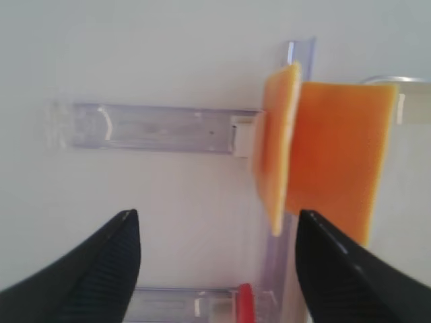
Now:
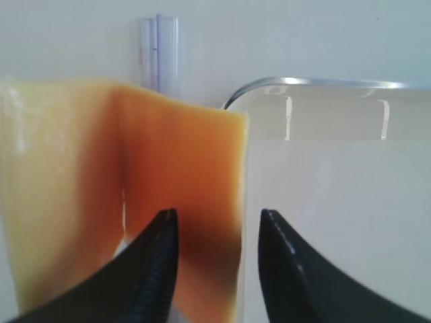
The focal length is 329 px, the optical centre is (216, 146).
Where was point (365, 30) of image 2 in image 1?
out of view
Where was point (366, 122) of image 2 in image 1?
out of view
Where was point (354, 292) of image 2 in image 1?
on the gripper
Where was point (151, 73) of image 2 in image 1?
hidden
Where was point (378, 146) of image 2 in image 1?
out of view
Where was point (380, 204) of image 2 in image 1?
out of view
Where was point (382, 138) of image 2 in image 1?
out of view
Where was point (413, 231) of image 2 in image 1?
out of view
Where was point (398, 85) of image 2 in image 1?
out of view
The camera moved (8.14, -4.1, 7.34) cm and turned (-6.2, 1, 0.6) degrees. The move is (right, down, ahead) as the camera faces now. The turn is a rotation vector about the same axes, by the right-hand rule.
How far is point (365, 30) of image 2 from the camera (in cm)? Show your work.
In image 1: out of view, so can't triangulate
Estimated depth ≈ 15.9 cm
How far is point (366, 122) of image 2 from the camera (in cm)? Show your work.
In image 1: out of view, so can't triangulate
Estimated depth ≈ 17.4 cm
